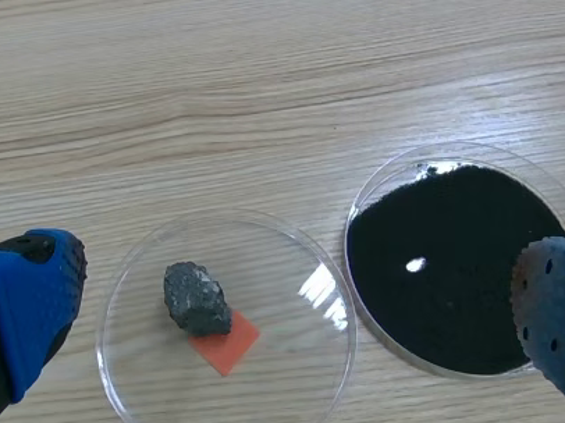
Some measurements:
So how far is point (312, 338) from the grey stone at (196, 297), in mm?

44 millimeters

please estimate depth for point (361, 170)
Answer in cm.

22.2 centimeters

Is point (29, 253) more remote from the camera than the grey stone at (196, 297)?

No

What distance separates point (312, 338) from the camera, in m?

0.193 meters

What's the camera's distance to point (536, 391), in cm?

18.9 centimeters

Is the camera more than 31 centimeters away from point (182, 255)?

No

